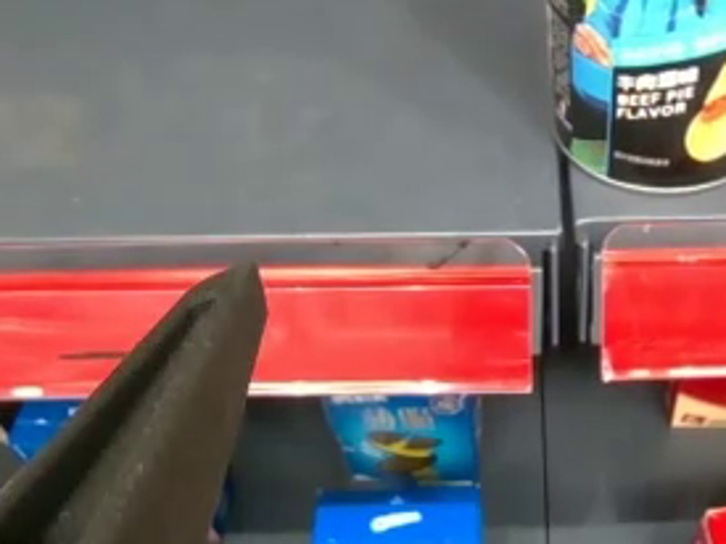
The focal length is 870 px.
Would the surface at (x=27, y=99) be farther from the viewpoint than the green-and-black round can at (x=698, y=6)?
yes
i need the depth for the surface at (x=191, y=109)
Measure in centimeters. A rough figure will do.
30 cm
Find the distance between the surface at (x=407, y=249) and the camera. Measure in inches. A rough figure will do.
10 in
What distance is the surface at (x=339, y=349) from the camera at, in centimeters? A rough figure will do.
26 cm
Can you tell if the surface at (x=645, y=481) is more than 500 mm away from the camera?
yes
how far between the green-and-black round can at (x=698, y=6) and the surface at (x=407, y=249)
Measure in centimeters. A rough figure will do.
10 cm
